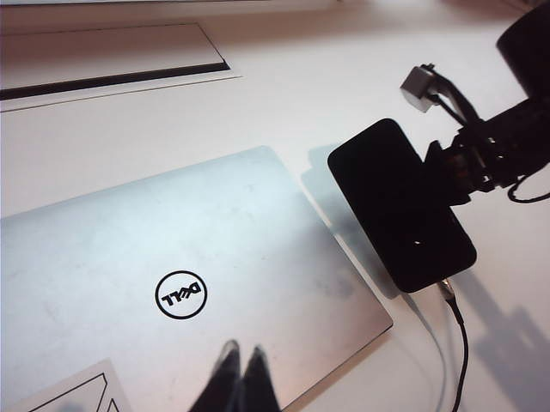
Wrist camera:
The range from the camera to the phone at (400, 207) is 373 mm.
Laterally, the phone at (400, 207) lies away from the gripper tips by 119 mm right.
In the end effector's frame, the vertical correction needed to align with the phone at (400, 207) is 102 mm down.
